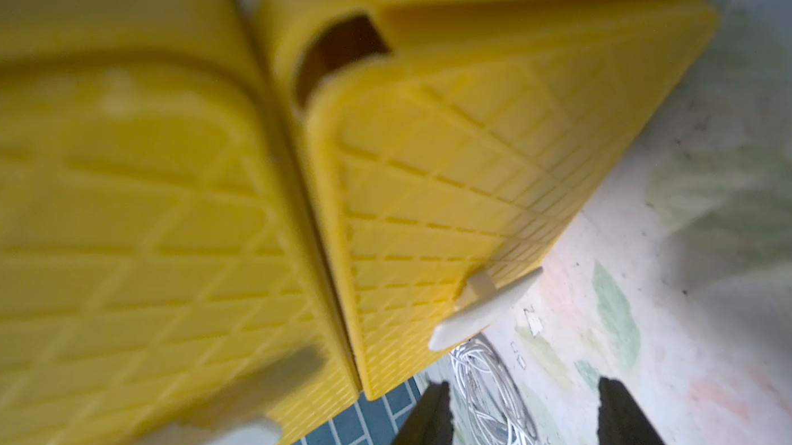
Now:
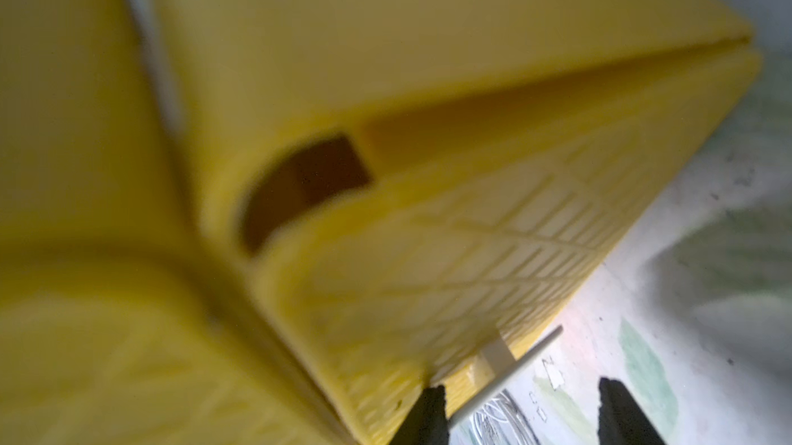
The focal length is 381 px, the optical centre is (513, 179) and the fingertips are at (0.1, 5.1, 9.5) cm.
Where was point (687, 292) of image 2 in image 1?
[652, 231]
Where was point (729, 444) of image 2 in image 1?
[681, 368]
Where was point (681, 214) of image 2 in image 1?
[649, 159]
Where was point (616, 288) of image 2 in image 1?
[592, 233]
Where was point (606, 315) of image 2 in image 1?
[582, 260]
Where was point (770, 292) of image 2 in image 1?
[718, 225]
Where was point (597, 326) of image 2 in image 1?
[574, 271]
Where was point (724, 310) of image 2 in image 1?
[681, 245]
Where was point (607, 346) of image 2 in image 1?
[582, 289]
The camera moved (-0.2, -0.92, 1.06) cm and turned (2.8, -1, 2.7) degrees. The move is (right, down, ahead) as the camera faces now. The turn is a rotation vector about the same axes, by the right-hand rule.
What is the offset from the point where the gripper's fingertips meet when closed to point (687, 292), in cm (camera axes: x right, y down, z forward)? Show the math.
Same point in image 1: (652, 231)
Lens distortion: small
Without the rotation = (652, 231) rotated by (-2.8, 1, -2.7) degrees = (663, 244)
Shift in y = 244 - 292 = -48 px
Pixels from centre = 244 - 179 = 65 px
Depth = (focal length * move down - pixels from centre * move ahead) / shift = (381 * (-0.92) - 65 * 1.06) / (-48) = (-350.52 - 68.9) / (-48) = -419.42 / (-48) = 8.7 cm
Right of the camera: about 4.0 cm
Down from the camera: about 2.4 cm
From the fingertips = (right, down, depth) - fingertips = (4.0, 2.4, 8.7) - (0.1, 5.1, 9.5) = (3.9, -2.7, -0.8) cm
Between the fingers? no
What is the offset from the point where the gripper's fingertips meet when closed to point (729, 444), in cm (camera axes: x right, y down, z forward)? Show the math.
Same point in image 1: (681, 368)
Lens distortion: small
Without the rotation = (681, 368) rotated by (-2.8, 1, -2.7) degrees = (703, 385)
Shift in y = 385 - 444 = -59 px
Pixels from centre = 385 - 179 = 206 px
Depth = (focal length * move down - pixels from centre * move ahead) / shift = (381 * (-0.92) - 206 * 1.06) / (-59) = (-350.52 - 218.36) / (-59) = -568.88 / (-59) = 9.6 cm
Right of the camera: about 5.5 cm
Down from the camera: about 6.2 cm
From the fingertips = (right, down, depth) - fingertips = (5.5, 6.2, 9.6) - (0.1, 5.1, 9.5) = (5.4, 1.1, 0.1) cm
Between the fingers? no
